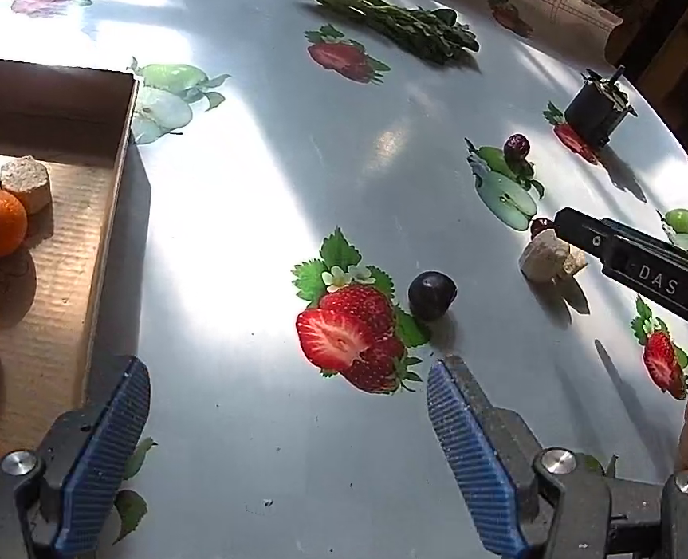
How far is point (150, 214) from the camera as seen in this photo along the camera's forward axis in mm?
240

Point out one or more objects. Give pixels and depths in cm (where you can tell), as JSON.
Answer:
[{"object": "cardboard tray", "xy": [105, 204]}, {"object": "dark plum", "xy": [432, 294], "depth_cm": 25.6}]

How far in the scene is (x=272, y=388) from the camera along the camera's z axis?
0.21 meters

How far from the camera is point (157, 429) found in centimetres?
18.6

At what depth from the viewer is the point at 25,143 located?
22.8 centimetres

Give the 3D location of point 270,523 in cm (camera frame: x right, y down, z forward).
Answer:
(-2.7, 10.1, 18.2)

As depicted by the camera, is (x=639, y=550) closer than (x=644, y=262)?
Yes

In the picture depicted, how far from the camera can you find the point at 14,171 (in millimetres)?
199

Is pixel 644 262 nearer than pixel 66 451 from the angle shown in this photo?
No

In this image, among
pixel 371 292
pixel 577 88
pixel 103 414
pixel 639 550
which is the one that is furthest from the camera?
pixel 577 88

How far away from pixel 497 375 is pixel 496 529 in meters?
0.20

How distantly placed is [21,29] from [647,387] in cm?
54.4

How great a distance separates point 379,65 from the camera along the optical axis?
1.319ft

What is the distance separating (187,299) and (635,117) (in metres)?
0.62

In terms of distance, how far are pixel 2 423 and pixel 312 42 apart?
14.46 inches

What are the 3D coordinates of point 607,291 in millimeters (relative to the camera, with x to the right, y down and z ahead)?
(207, 13, 344)

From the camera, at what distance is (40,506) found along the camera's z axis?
6.4 centimetres

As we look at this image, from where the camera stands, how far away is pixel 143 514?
165 millimetres
